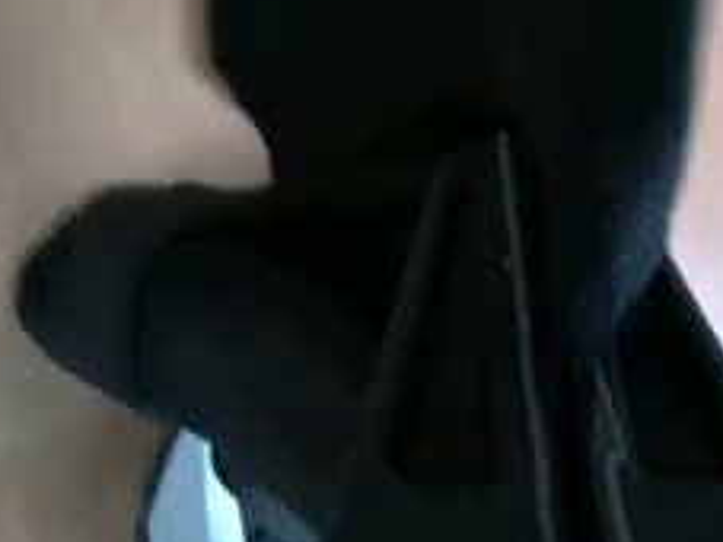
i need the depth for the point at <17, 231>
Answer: about 3.9 ft
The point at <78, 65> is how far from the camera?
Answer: about 3.9 ft
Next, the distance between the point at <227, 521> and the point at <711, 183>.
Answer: about 2.5 ft
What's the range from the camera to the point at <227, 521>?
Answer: about 3.2 ft
